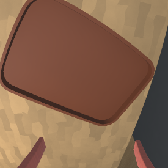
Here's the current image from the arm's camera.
As for the spot at pixel 59,115 and the spot at pixel 167,10, the farther away is the spot at pixel 59,115.
As for the tray at 71,62 and the spot at pixel 78,134, the farther away is the spot at pixel 78,134.
As for the spot at pixel 15,71 and the spot at pixel 8,111, the farther away is the spot at pixel 8,111.
